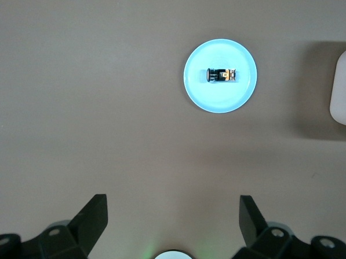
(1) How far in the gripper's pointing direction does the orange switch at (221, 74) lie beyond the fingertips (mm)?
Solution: About 398 millimetres
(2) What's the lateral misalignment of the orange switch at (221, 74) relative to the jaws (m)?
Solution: Right: 0.093 metres
